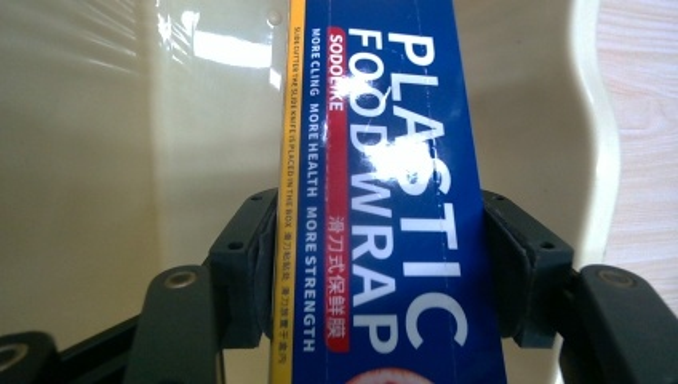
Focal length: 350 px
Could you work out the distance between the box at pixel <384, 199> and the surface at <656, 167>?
around 13.7 in
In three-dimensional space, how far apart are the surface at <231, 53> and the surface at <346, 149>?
around 5.9 in
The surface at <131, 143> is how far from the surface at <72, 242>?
around 2.5 in
